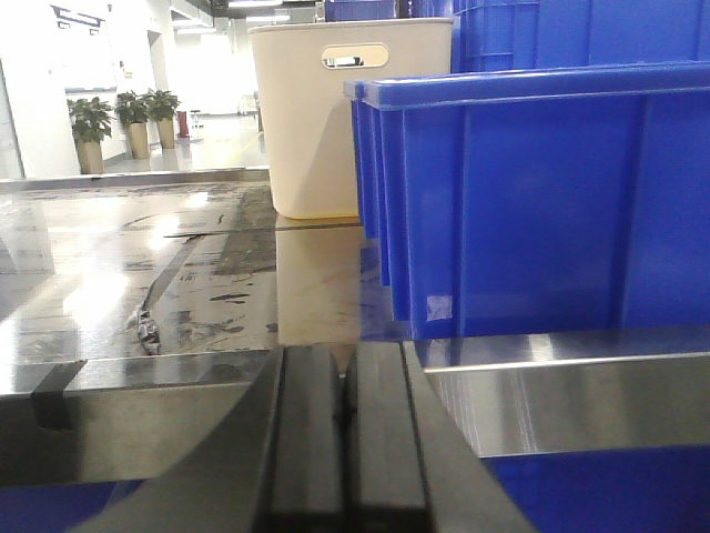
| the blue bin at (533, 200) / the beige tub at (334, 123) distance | 37.2 cm |
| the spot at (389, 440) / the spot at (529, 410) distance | 25.2 cm |
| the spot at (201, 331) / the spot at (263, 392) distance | 32.1 cm |
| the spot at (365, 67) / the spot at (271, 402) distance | 58.9 cm |
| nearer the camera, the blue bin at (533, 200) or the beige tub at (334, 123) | The blue bin |
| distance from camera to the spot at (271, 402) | 9.1 cm |
